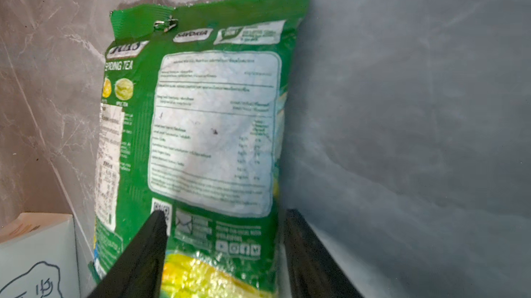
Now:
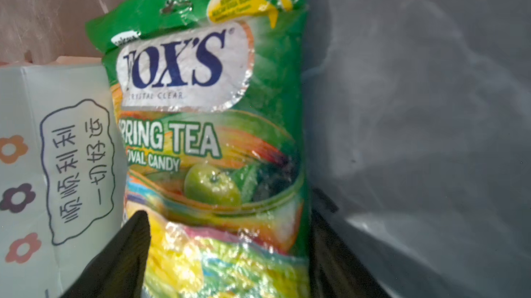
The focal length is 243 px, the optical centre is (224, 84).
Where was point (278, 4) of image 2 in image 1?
moved
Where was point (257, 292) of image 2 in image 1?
out of view
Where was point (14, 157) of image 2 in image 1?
out of view
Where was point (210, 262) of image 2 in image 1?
out of view
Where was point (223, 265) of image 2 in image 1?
out of view
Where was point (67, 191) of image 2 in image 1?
out of view
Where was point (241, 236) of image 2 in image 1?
out of view
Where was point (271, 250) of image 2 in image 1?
out of view
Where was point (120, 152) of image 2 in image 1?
out of view
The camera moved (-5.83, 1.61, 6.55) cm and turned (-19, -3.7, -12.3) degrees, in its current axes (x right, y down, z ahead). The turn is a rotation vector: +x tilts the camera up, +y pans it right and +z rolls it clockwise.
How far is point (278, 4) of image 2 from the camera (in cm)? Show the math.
In image 1: it moved, so can't triangulate
Depth ≈ 8.0 cm
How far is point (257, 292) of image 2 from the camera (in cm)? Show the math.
In image 1: out of view, so can't triangulate
Depth ≈ 7.9 cm
